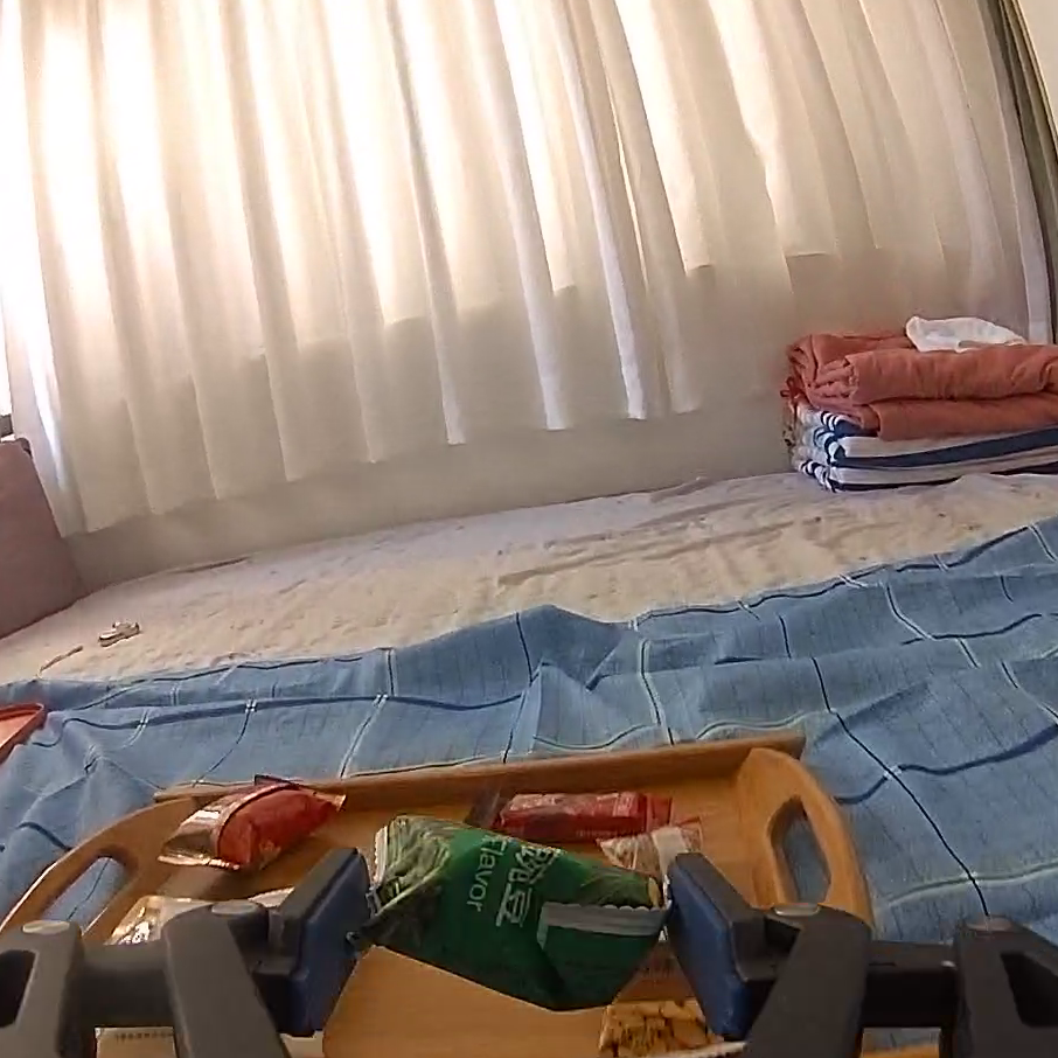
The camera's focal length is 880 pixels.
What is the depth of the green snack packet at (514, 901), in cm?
14.2
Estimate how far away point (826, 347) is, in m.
1.450
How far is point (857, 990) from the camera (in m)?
0.075
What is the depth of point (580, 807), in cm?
40.6
